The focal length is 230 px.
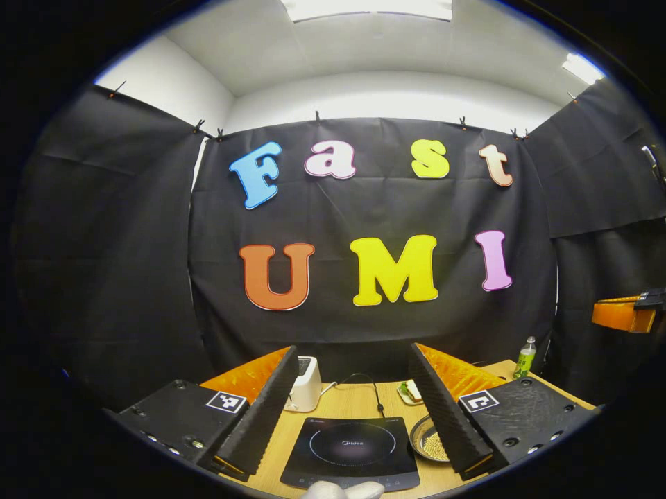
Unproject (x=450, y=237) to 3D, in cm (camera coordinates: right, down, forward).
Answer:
(46.9, -5.8, 79.9)

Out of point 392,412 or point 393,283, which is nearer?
point 392,412

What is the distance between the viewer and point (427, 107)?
0.946 meters

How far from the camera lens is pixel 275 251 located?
2.795 feet

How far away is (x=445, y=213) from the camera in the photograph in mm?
820

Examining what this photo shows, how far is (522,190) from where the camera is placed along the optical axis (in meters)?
0.737

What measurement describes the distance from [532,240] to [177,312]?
1.534m

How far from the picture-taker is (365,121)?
893mm

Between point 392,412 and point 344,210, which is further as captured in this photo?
point 344,210

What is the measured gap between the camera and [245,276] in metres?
0.832

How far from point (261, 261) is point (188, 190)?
51.5 centimetres

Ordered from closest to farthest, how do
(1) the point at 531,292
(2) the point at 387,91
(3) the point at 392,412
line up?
(3) the point at 392,412, (1) the point at 531,292, (2) the point at 387,91

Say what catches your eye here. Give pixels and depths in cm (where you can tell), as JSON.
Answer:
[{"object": "white toaster", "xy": [305, 382], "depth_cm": 50.2}, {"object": "black induction cooktop", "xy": [350, 449]}, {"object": "pot", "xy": [429, 443]}, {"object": "wooden table", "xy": [396, 402], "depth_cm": 52.5}]

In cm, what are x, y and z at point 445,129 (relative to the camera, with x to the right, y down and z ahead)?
(54.2, -69.7, 86.3)

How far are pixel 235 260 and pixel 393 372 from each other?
815 mm

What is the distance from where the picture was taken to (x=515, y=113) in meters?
0.851

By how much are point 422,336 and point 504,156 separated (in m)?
1.096

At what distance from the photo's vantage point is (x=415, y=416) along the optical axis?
42.6cm
